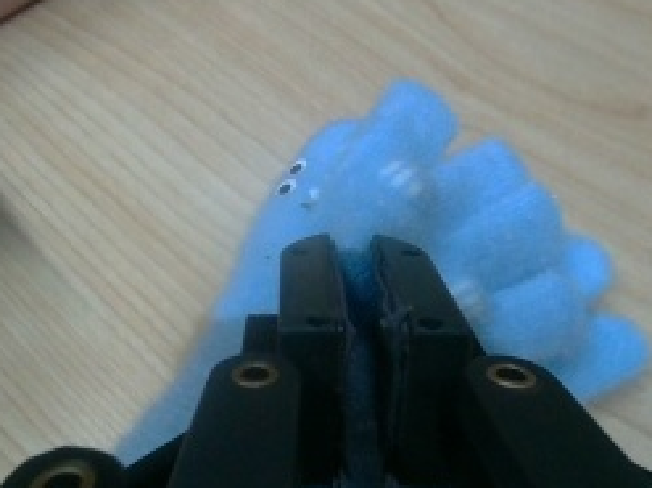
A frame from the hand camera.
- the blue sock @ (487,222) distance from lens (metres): 0.121
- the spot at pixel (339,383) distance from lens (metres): 0.075
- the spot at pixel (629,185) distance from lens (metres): 0.185
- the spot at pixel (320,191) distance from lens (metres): 0.117
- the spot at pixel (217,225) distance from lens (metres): 0.180
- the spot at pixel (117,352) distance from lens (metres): 0.158
